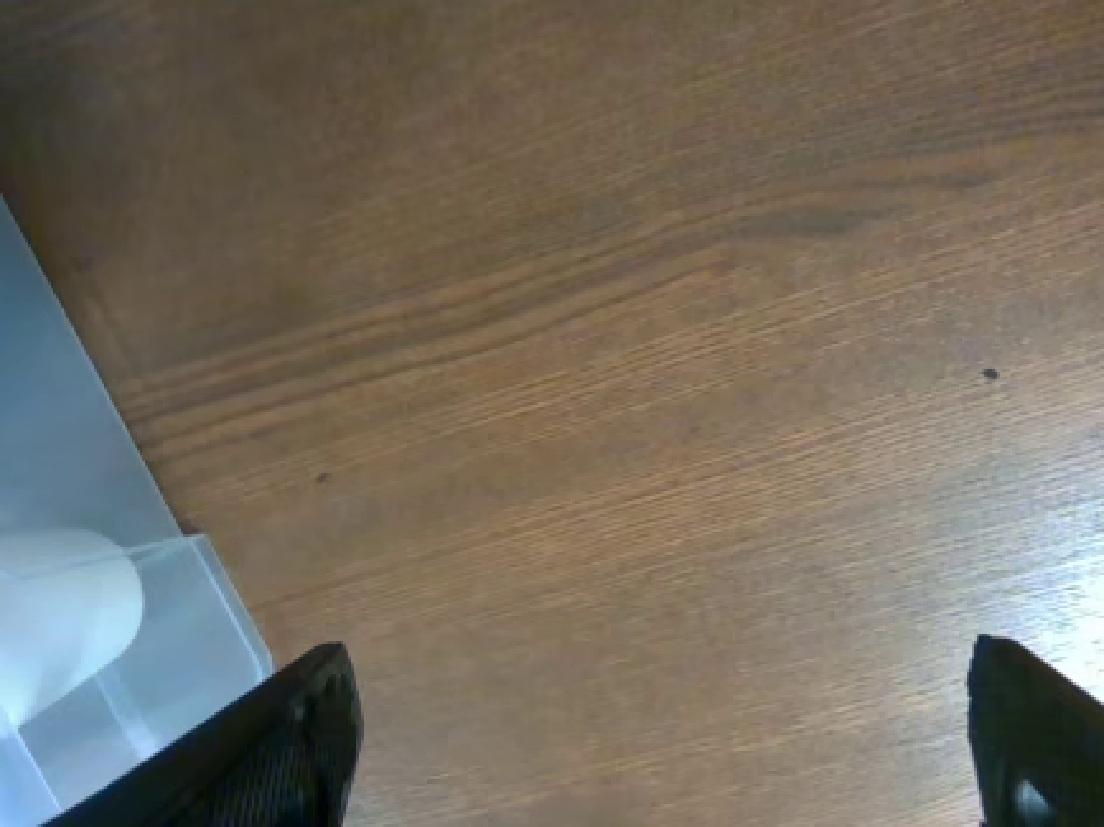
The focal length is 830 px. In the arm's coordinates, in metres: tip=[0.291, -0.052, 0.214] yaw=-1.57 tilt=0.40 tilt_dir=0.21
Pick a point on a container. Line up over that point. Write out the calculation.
Container: pixel (95, 667)
Spot straight below the gripper: (696, 454)
Error right in the picture ≈ -0.229 m
Error up in the picture ≈ -0.085 m
Picture right, in the arm's axes = (cos(yaw), sin(yaw)) = (cos(-1.57), sin(-1.57)) = (0.001, -1.000)
Picture up, in the arm's axes = (-sin(yaw), cos(yaw)) = (1.000, 0.001)
Move = error right × picture right + error up × picture up = -0.229 × (0.001, -1.000) + (-0.085) × (1.000, 0.001) = (-0.085, 0.229) m
New position = tip + move = (0.291, -0.052) + (-0.085, 0.229) = (0.206, 0.177) m
Length of the move = √((-0.085)² + 0.229²) = 0.244 m
Already lined up (within 0.02 m)? 0.244 ≥ 0.02, so no
